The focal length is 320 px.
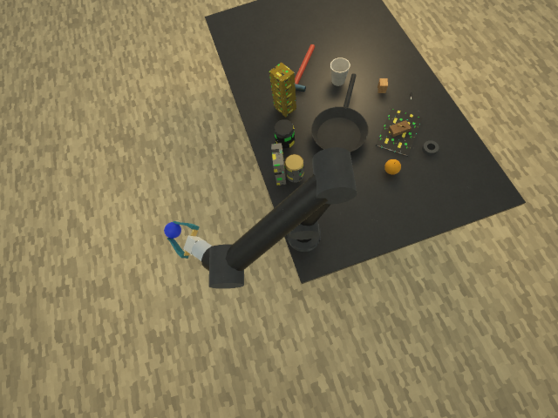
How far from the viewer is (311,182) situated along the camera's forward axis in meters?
0.790

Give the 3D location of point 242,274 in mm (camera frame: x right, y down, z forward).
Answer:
(-102, 185, 903)

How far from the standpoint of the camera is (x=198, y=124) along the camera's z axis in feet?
7.723

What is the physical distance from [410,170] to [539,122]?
149.0cm

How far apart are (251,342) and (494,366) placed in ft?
4.118

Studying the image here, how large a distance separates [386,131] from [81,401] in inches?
81.96

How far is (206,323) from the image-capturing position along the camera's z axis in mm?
1827

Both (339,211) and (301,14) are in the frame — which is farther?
(301,14)

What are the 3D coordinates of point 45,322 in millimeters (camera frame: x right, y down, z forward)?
(-1385, 676, 1907)

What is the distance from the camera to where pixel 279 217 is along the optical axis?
2.687 feet

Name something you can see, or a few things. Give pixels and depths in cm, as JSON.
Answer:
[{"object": "can", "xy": [294, 168], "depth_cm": 124.1}, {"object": "jar", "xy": [284, 133], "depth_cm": 131.5}, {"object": "hammer", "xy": [302, 69], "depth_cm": 153.6}, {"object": "book", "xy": [402, 139], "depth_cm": 136.0}]

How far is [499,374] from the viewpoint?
161.5 cm

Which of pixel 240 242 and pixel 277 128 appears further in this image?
pixel 277 128

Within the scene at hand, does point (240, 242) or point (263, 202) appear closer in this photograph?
point (240, 242)

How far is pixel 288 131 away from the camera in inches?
51.82

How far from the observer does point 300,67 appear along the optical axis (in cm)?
154.1

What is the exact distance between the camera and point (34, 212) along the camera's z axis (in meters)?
2.198

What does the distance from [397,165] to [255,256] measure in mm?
732
